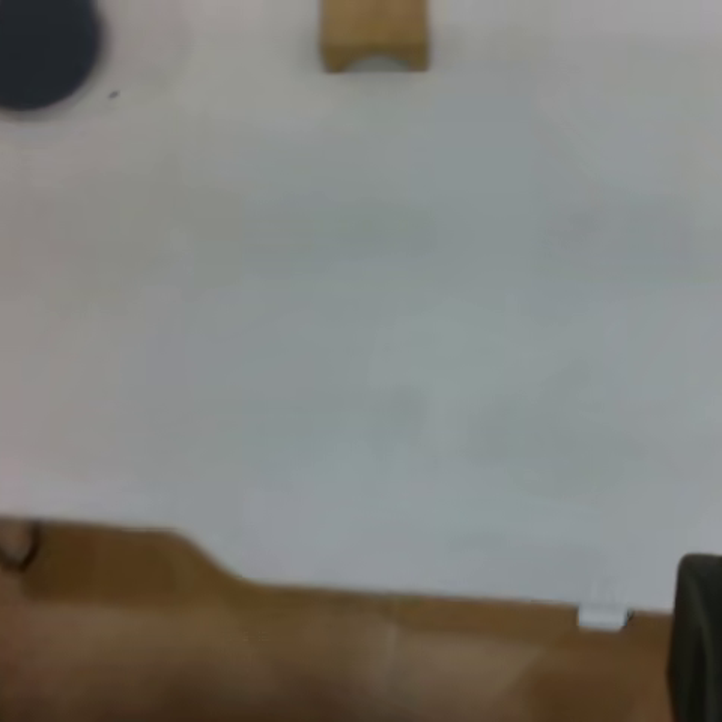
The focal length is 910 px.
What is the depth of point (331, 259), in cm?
50.8
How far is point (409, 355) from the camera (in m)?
0.491
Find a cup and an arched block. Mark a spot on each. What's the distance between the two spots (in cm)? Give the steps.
Cup: pixel (27, 53), depth: about 53.3 cm
Arched block: pixel (375, 33), depth: about 51.0 cm
Offset across the image: about 20.2 cm
Depth offset = 53.3 - 51.0 = 2.3 cm
Straight-line distance = sqrt(offset across the image^2 + depth offset^2) = sqrt(20.2^2 + 2.3^2) = 20.3 cm
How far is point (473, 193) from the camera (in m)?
0.514
